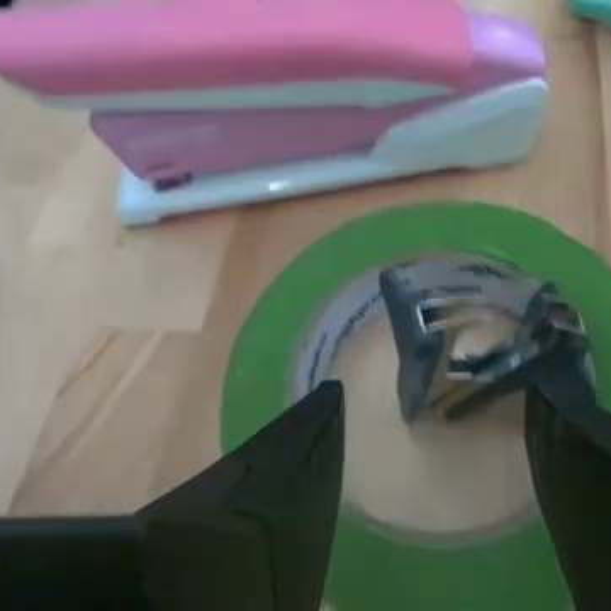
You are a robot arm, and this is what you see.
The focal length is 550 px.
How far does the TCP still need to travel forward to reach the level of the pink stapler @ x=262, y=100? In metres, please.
0.091 m
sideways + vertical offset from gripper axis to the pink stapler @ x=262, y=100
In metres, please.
left: 0.051 m, up: 0.056 m
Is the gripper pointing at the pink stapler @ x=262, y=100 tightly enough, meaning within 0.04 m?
nope
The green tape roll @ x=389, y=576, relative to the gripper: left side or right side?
left
